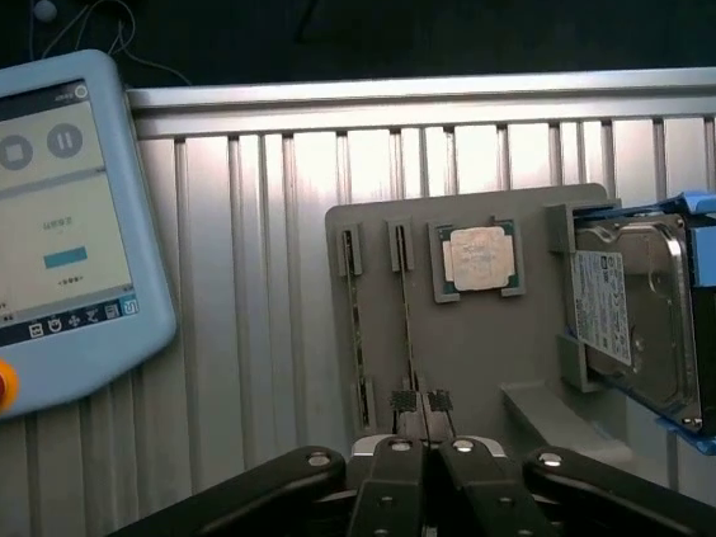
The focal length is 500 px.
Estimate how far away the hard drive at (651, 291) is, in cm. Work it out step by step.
Real span ≈ 10.0 cm
Opposite edges: (644, 215), (663, 416)
Span in pixels = √((663 − 644)² + (416 − 215)²) = 202 px
Distance = focal length × real span ÷ span in pixels = 500 × 10.0 ÷ 202 = 24.8 cm
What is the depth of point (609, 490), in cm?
8.8
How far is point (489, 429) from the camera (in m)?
0.363
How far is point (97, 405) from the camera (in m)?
0.367
